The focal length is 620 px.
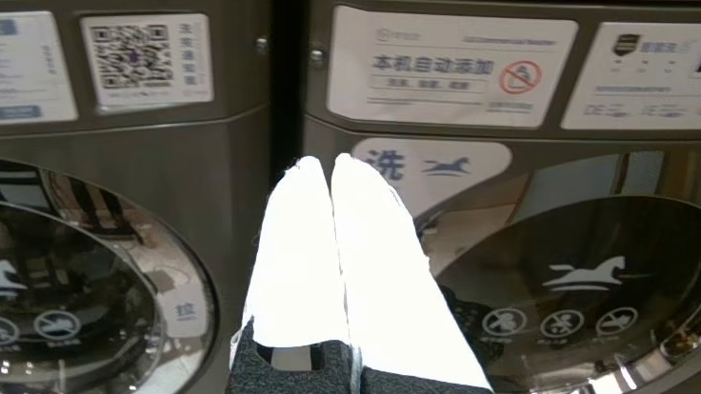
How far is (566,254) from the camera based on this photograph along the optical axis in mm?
757

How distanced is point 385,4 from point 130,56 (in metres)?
0.218

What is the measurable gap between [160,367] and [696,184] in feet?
2.245

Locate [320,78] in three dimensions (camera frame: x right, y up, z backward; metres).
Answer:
(-0.029, 0.106, -0.560)

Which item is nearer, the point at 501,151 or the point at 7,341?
the point at 501,151

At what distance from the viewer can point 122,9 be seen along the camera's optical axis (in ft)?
1.583

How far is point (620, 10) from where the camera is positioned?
519 mm

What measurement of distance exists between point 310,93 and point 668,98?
31.9cm

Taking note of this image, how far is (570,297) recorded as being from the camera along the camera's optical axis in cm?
81.5

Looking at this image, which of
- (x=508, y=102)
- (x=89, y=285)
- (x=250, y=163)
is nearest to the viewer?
(x=508, y=102)

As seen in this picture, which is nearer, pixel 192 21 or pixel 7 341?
pixel 192 21

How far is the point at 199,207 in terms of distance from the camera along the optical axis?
65.5cm

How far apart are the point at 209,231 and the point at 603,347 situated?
585 mm

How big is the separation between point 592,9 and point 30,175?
1.717ft

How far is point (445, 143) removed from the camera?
1.958 feet

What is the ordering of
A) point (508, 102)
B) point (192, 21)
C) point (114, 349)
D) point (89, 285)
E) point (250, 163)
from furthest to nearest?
point (114, 349), point (89, 285), point (250, 163), point (508, 102), point (192, 21)

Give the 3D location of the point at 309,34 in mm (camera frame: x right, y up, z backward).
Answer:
(-38, 142, -545)

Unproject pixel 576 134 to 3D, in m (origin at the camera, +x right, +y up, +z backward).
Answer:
(0.206, 0.058, -0.602)

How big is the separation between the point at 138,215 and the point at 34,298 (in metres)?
0.197

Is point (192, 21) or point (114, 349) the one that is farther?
point (114, 349)

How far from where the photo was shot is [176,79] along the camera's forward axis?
21.29 inches

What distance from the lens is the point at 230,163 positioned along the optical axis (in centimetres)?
62.2

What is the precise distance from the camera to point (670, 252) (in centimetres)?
80.1
